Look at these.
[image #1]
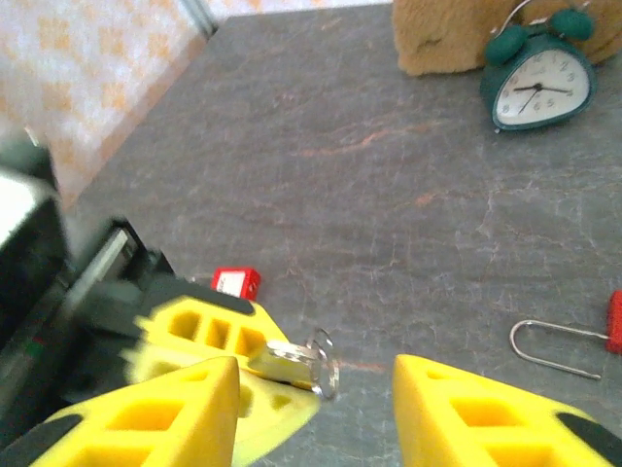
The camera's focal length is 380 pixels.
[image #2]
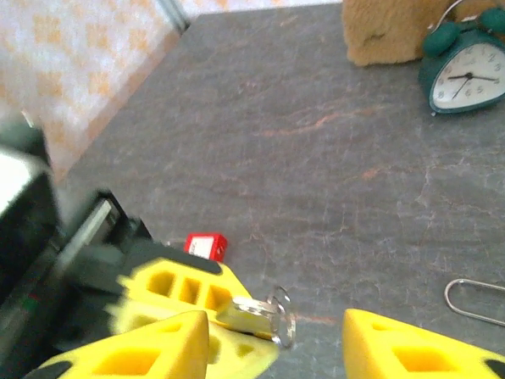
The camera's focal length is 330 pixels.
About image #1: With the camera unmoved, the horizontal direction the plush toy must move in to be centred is left.
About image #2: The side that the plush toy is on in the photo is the right.
